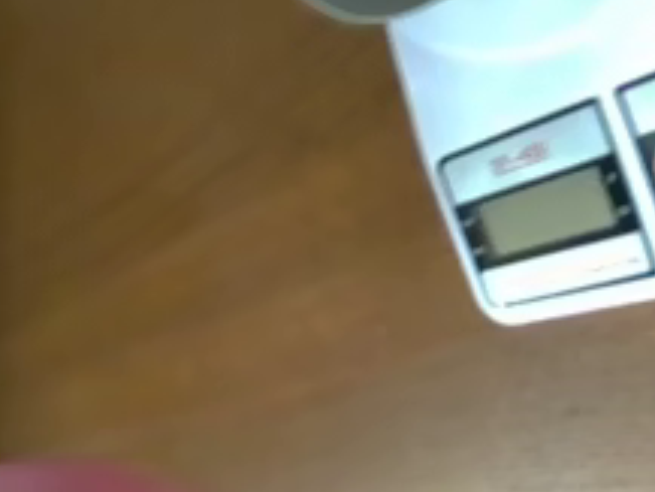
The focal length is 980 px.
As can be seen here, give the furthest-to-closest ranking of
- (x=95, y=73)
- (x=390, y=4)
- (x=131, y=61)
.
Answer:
(x=95, y=73)
(x=131, y=61)
(x=390, y=4)

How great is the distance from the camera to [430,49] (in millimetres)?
336

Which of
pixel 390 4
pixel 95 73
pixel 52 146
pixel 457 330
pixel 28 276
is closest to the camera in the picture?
pixel 390 4

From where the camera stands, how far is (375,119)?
39.8cm

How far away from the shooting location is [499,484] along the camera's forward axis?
38.1 cm

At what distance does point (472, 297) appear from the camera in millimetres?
374

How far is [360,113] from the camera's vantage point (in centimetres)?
40.3

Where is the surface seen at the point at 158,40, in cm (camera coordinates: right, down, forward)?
(-8.8, -10.6, 50.9)

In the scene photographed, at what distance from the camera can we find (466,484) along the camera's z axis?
39.5cm

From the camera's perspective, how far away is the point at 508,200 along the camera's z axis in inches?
12.93

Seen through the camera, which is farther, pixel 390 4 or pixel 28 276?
pixel 28 276

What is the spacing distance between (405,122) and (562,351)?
0.11 metres

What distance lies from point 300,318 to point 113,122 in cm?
18.1

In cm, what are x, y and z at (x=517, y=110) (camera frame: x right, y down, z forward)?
(5.9, -4.2, 31.5)

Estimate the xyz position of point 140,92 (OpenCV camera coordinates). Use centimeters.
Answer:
(-10.2, -8.3, 53.2)

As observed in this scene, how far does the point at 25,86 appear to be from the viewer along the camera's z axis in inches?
25.07

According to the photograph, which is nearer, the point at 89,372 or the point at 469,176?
the point at 469,176

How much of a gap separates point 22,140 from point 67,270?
3.75 inches

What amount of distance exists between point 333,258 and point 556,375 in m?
0.12

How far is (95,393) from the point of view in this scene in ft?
2.12

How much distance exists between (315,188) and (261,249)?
0.05 metres

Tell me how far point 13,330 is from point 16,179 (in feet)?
0.42

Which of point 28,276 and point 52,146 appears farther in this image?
point 28,276
